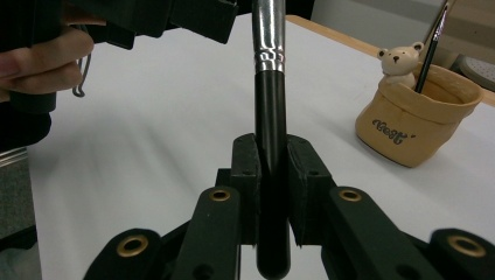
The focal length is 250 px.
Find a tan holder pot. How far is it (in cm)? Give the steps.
Location: (408, 121)
Edges: (382, 154), (445, 70)
Size in the image = √((445 - 382)² + (154 - 70)²) = 105 px
True size ≈ 9.8 cm
Depth = focal length × true size / size in the image = 250 × 9.8 / 105 = 23.3 cm
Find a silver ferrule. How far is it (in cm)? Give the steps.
Location: (266, 61)
Edges: (253, 36), (284, 36)
Size in the image = 284 - 253 = 31 px
True size ≈ 1.0 cm
Depth = focal length × true size / size in the image = 250 × 1.0 / 31 = 8.1 cm
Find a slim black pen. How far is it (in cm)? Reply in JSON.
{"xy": [436, 37], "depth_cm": 24.1}
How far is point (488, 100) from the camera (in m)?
0.379
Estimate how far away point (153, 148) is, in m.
0.261
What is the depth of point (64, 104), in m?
0.314
